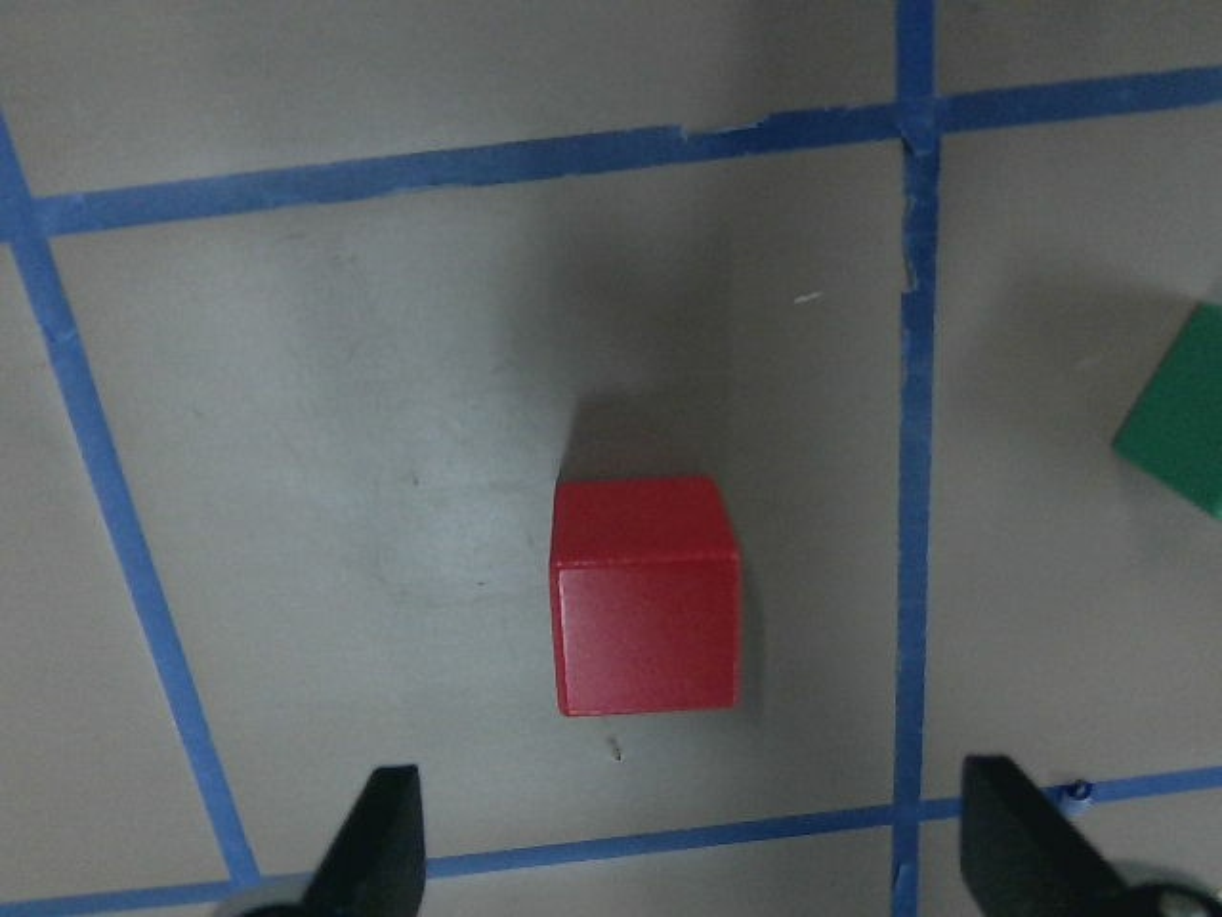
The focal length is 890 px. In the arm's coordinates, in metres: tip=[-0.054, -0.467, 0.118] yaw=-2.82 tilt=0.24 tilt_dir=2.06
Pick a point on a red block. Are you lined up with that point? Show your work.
Red block: at (644, 597)
Going straight down, the gripper lands at: (655, 603)
Gap right in the image ≈ -0.003 m
Gap up in the image ≈ 0.002 m
Image right, in the arm's axes = (cos(yaw), sin(yaw)) = (cos(-2.82), sin(-2.82)) = (-0.949, -0.316)
Image up, in the arm's axes = (-sin(yaw), cos(yaw)) = (0.316, -0.949)
Move = gap right * image right + gap up * image up = -0.003 * (-0.949, -0.316) + 0.002 * (0.316, -0.949) = (0.003, -0.001) m
New position = tip + move = (-0.054, -0.467) + (0.003, -0.001) = (-0.051, -0.468) m
Distance to move = sqrt(0.003^2 + (-0.001)^2) = 0.003 m
Lined up (within 0.02 m)? 0.003 < 0.02, so yes
